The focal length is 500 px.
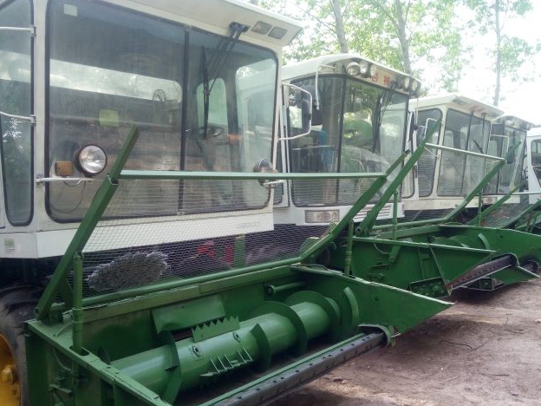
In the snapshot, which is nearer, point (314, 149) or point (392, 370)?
point (392, 370)

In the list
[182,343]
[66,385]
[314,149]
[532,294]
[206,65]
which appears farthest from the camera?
[532,294]

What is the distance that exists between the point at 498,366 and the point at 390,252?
1314mm

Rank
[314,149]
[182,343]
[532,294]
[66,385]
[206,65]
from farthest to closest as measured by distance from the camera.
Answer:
[532,294] > [314,149] > [206,65] > [182,343] > [66,385]

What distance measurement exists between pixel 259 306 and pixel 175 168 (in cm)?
114

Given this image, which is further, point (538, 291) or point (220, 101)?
point (538, 291)

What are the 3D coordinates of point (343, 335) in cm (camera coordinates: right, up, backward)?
(54, -98, -369)

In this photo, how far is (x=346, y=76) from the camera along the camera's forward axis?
5.51 meters

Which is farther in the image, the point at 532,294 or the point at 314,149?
the point at 532,294

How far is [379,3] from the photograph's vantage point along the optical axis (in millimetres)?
16514

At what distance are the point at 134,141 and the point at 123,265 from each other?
3.08 ft

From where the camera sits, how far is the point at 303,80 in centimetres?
563

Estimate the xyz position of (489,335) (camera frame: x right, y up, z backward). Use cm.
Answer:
(221, -133, -493)

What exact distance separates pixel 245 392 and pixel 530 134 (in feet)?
36.7

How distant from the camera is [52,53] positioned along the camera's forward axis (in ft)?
9.47

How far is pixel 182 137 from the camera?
348cm

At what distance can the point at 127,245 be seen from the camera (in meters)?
2.97

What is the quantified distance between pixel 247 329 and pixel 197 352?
0.44 meters

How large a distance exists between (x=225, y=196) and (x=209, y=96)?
0.72 meters

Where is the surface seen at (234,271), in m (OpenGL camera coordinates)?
(-0.25, -0.48, -3.49)

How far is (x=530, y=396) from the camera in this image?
344cm

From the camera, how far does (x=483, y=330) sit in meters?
5.12

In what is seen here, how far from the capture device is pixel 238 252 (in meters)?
3.68
